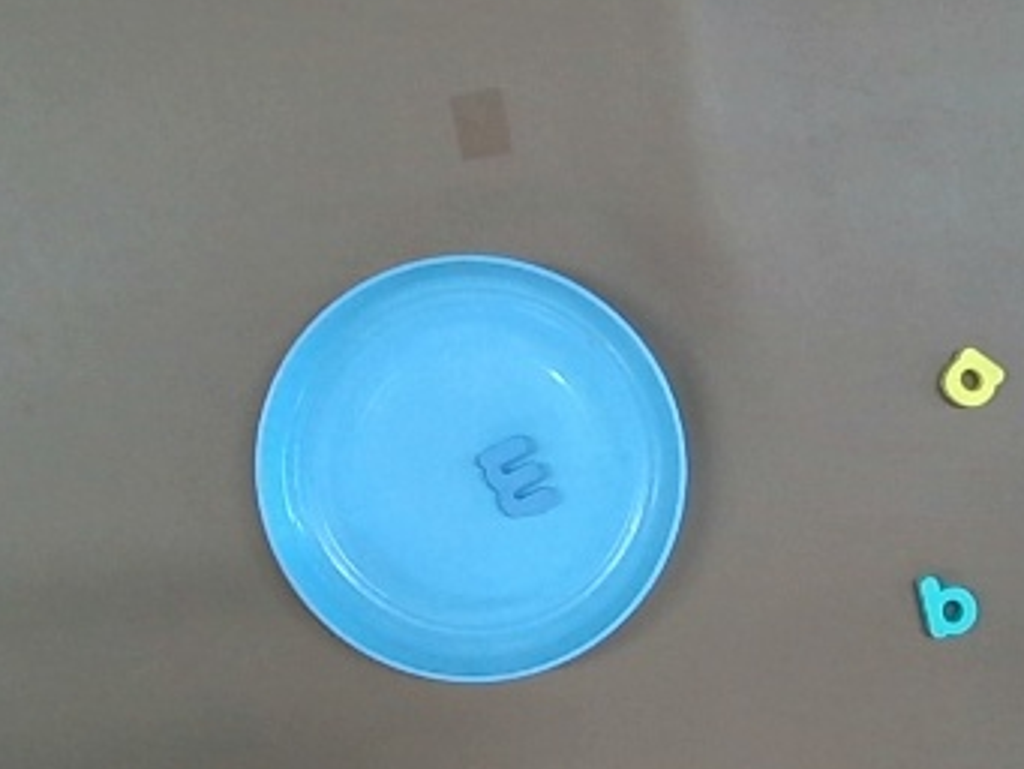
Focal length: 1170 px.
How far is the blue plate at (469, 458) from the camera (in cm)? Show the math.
True span ≈ 19.8 cm
Opposite edges: (256, 468), (686, 468)
Span in the image = 686 − 256 = 430 px
Distance = focal length × true span ÷ span in the image = 1170 × 19.8 ÷ 430 = 53.9 cm
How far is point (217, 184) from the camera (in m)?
0.54
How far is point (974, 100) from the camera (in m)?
0.54
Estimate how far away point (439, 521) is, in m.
0.56
